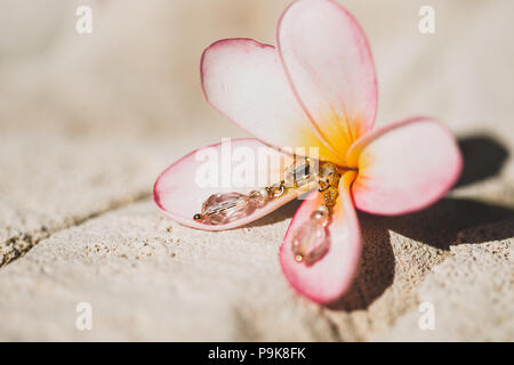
Measure the clear glass bead seen at [226, 208] for me, longest side. In mm, please. Number only.
Answer:
12
What is the depth value of the clear glass bead seen at [226, 208]? In mm, please. Number only.
Answer:
131
How wide is the clear glass bead seen at [226, 208] from the gripper's point of view? In mm, please. Number only.
Answer:
7
